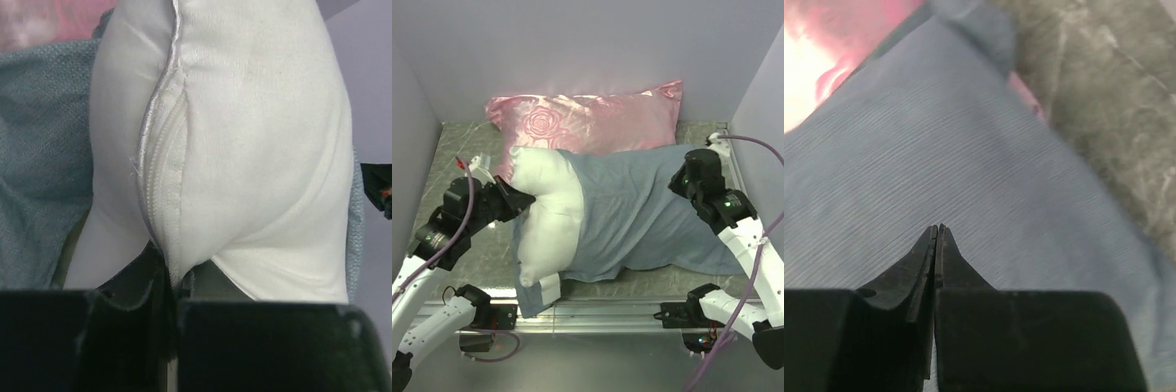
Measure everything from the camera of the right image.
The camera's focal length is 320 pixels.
[request] Does the taut pillowcase at (927, 147) lie left or right of the jaws? Answer in JSON.
[reply] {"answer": "left"}
[request] Tell me the distance between the camera and the taut pillowcase at (927, 147). [centimetres] Answer in JSON.
[reply] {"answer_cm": 24.2}
